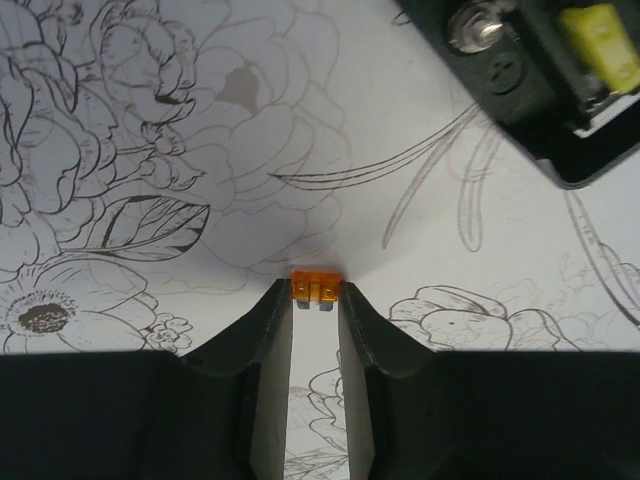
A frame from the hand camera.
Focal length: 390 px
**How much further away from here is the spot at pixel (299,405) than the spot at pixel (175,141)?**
about 7.9 centimeters

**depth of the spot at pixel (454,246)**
about 14.4 centimeters

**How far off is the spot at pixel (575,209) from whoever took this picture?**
about 13.5 centimeters

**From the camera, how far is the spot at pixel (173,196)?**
about 13.0 centimeters

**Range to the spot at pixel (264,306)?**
about 11.2 centimeters

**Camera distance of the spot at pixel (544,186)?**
about 13.0 centimeters

